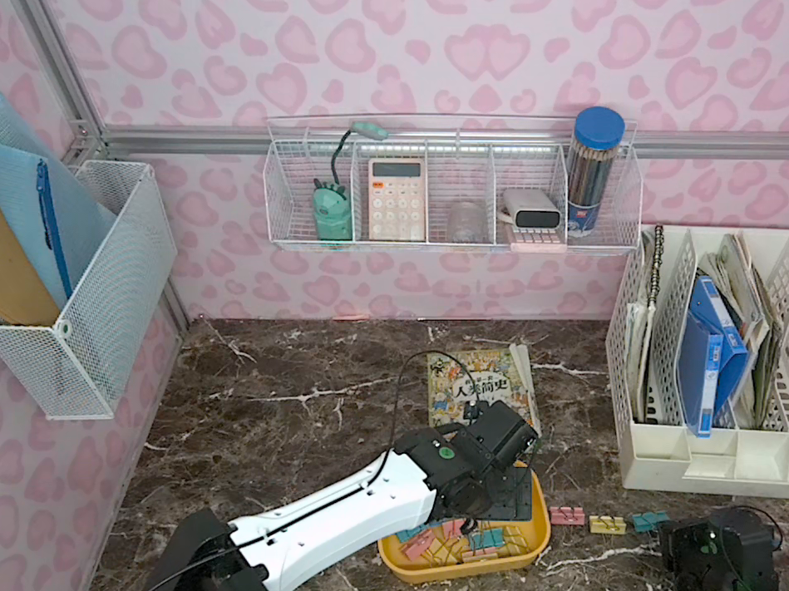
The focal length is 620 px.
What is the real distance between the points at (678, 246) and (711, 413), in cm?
28.0
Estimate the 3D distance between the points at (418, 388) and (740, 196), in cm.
65.1
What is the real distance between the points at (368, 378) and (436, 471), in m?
0.58
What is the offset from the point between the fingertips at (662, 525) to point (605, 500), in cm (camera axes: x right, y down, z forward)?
-6.3, -2.1, 7.5
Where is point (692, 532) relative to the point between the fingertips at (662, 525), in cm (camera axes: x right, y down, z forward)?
0.3, -1.7, -10.5
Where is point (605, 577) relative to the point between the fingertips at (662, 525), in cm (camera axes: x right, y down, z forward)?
-8.4, 7.3, -0.7
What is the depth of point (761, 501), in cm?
97.2
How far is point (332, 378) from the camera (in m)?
1.15
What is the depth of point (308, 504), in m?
0.51
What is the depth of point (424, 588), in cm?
89.4
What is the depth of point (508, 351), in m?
1.16
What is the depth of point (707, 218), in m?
1.10
